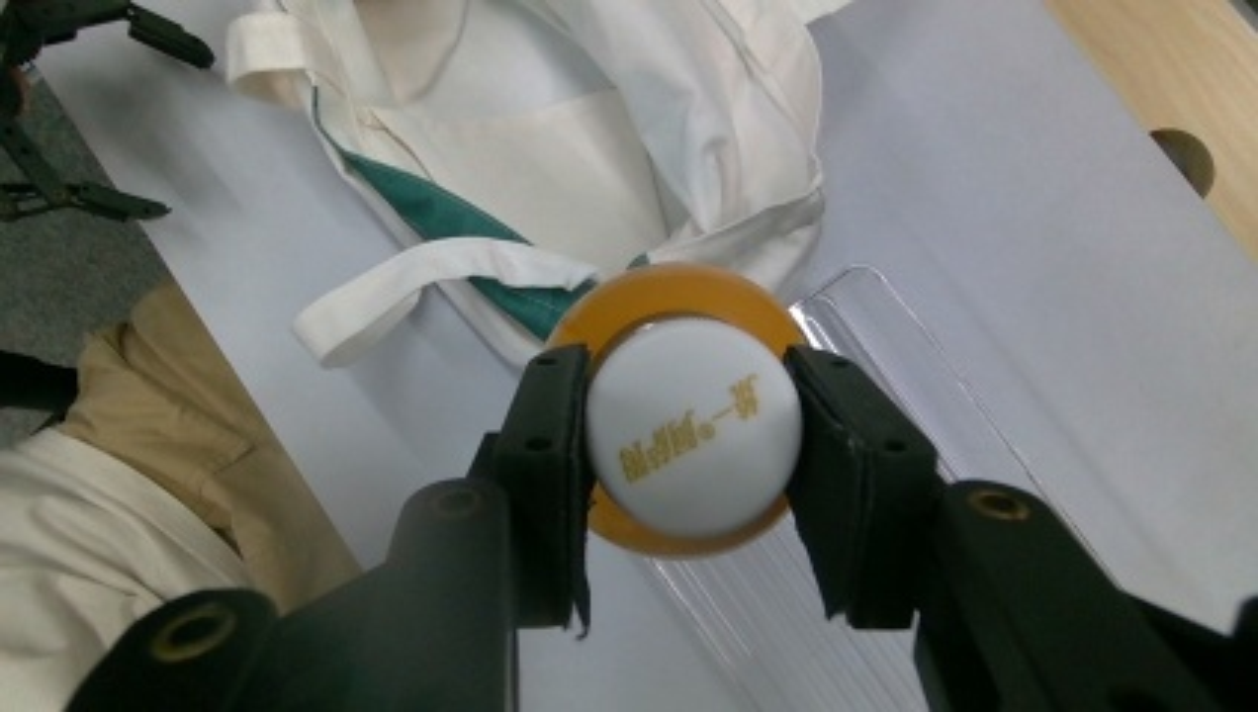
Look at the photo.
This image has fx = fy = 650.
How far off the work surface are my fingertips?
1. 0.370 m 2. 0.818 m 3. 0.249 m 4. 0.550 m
3. 0.249 m
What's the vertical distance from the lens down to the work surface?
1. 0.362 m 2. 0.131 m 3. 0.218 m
1. 0.362 m
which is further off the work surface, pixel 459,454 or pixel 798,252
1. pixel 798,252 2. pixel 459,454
1. pixel 798,252
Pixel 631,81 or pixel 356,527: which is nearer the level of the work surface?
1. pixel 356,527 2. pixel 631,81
1. pixel 356,527
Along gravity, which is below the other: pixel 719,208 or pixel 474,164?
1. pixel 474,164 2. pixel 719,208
1. pixel 474,164
